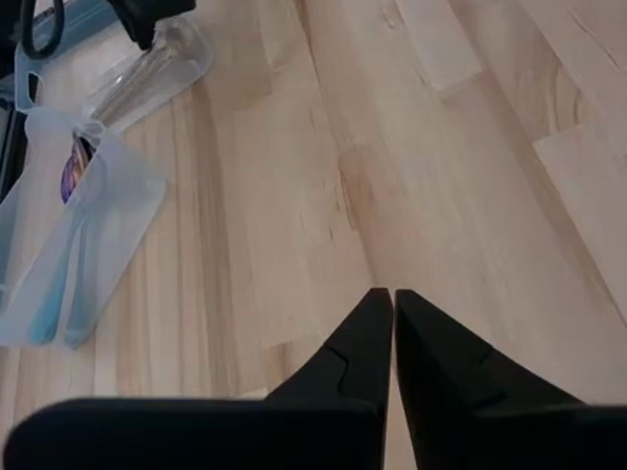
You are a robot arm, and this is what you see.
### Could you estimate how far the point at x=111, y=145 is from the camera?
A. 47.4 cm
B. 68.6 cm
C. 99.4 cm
A

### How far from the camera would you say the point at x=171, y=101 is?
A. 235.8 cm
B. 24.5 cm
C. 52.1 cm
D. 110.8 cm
C

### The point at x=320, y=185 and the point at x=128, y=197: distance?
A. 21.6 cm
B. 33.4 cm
A

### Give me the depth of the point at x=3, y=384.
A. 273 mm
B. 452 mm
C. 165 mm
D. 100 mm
B

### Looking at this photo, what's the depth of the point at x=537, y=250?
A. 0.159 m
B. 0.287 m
B

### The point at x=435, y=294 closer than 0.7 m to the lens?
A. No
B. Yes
B

